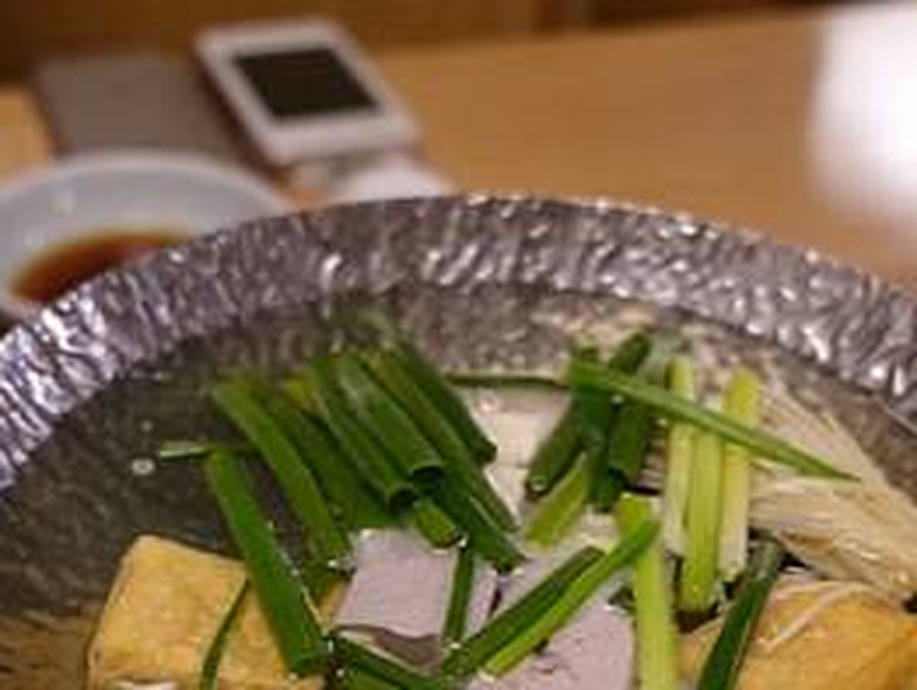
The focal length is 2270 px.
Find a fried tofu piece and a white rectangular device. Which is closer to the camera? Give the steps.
Fried tofu piece: pixel (838, 681), depth ≈ 38.4 cm
White rectangular device: pixel (302, 89), depth ≈ 70.8 cm
Comparison: 38.4 < 70.8
Answer: fried tofu piece
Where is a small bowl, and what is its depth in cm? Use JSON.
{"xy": [99, 211], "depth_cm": 63.6}
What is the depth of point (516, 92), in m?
0.746
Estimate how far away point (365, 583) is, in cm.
40.5
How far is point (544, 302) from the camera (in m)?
0.472
